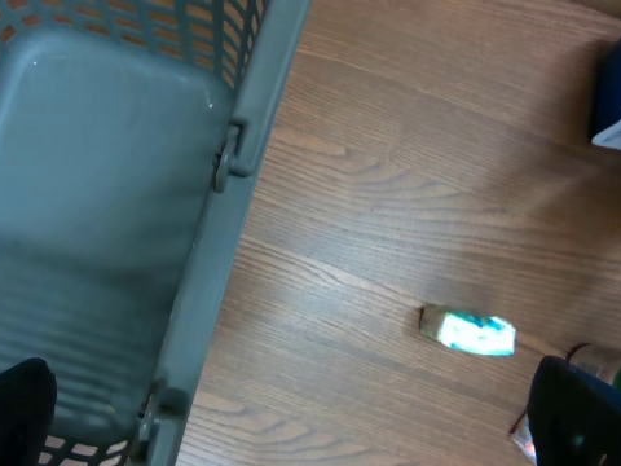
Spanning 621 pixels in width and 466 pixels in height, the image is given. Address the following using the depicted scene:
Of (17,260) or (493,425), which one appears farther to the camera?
(493,425)

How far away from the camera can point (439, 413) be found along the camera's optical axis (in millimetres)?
447

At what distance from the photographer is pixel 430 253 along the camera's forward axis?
18.02 inches

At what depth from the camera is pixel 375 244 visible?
45.0 cm

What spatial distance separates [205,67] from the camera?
15.48 inches

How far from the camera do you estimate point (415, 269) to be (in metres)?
0.45

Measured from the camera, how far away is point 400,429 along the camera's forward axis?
43.9cm

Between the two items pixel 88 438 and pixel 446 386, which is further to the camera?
pixel 446 386

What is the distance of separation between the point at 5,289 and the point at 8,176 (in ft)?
0.35

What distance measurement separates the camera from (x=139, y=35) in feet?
1.21

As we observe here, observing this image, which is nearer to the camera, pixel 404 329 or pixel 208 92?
pixel 208 92

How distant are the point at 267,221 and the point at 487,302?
250mm

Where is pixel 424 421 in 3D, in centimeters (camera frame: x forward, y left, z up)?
(44.4, -11.8, -19.6)

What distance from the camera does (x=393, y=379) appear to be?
44.2 centimetres

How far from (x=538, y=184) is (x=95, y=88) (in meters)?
0.48

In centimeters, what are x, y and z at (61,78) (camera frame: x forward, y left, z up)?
(38.6, 24.1, 15.0)

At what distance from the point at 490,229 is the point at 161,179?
1.148ft

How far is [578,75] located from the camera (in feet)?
1.64

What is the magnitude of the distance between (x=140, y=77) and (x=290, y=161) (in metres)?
0.17

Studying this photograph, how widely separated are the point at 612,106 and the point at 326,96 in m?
0.30

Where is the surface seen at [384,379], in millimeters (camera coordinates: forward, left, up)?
(441, -76, -152)
